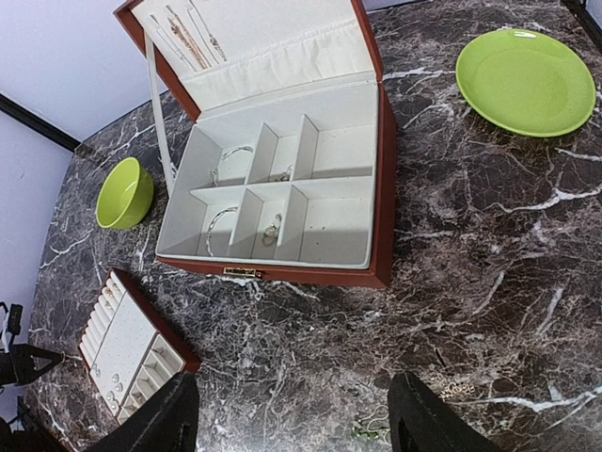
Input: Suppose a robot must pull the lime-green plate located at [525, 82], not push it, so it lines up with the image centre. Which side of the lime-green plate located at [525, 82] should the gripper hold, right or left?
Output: left
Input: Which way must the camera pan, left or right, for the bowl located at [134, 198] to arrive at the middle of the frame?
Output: left
